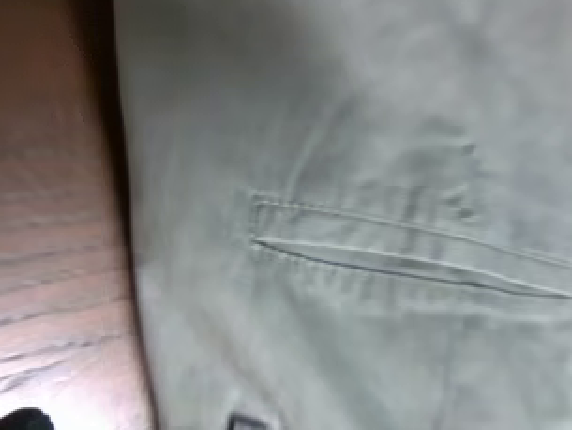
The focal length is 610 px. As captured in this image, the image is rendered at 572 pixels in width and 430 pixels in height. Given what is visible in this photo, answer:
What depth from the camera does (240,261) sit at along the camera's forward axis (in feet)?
0.67

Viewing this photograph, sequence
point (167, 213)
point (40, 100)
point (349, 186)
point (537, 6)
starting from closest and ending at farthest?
point (40, 100), point (167, 213), point (349, 186), point (537, 6)

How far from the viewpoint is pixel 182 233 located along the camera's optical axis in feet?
0.63

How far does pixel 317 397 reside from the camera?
224 millimetres

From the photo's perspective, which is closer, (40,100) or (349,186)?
(40,100)

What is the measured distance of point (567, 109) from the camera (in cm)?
27.4

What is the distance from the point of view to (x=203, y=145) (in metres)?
0.19

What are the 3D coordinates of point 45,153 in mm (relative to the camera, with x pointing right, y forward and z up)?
(-64, 172, 17)

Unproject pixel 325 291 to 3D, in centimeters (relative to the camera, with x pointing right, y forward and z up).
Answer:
(1.5, 22.0, -2.8)

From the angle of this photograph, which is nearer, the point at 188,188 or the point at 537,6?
the point at 188,188

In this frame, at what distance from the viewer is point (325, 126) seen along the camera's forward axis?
21.2 centimetres

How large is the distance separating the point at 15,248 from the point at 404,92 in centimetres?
14.1

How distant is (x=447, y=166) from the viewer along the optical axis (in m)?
0.24

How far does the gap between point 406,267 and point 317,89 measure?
7.8cm

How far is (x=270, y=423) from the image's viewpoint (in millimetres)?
215

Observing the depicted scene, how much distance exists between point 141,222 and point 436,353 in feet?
0.45

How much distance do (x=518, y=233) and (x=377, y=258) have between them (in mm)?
80

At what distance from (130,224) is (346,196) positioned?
77mm

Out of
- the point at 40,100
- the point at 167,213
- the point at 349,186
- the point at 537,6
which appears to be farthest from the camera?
the point at 537,6

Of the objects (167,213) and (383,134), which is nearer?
(167,213)

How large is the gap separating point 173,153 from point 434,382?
146mm

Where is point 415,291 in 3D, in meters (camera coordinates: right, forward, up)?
(0.052, 0.240, -0.031)

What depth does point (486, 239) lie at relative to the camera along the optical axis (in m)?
0.26
